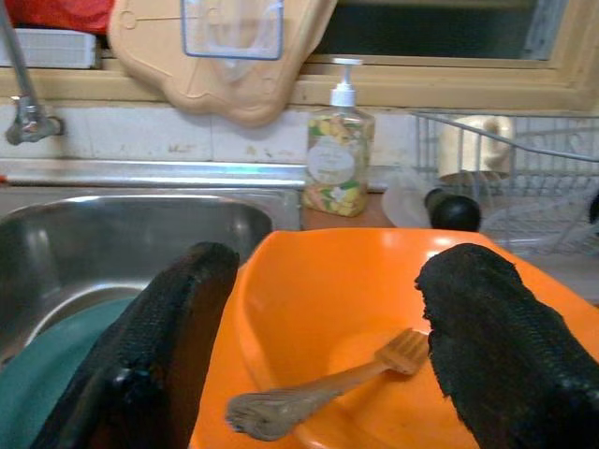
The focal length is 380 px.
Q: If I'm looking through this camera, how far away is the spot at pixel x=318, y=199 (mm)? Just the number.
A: 479
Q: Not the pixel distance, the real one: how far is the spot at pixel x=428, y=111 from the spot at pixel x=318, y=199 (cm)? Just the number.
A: 22.5
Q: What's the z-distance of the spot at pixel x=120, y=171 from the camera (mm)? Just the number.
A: 564
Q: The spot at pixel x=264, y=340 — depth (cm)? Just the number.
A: 17.6
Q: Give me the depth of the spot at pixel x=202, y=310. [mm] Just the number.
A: 78
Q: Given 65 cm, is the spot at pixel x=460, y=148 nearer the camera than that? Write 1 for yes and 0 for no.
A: 1
